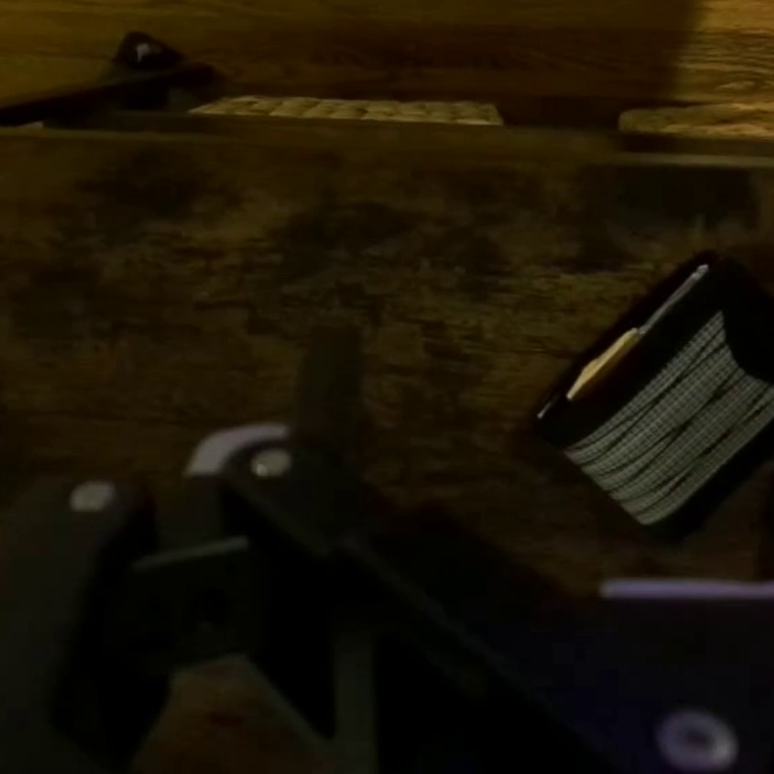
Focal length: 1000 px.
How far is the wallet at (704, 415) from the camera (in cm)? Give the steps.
True size ≈ 9.0 cm
Opposite edges: (614, 325), (755, 466)
Apparent size = sqrt((755 - 614)^2 + (466 - 325)^2) = 199 px
Distance = focal length * true size / apparent size = 1000 * 9.0 / 199 = 45.2 cm
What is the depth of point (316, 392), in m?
0.13
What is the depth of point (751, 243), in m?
0.45
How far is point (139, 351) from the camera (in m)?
0.46
